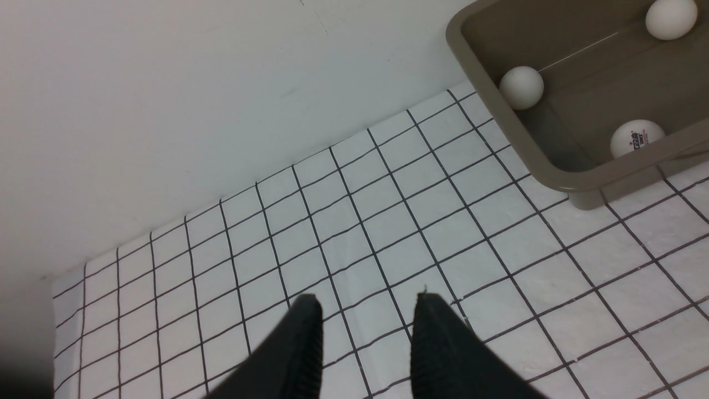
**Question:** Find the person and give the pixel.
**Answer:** not found

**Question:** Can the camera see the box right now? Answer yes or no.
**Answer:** yes

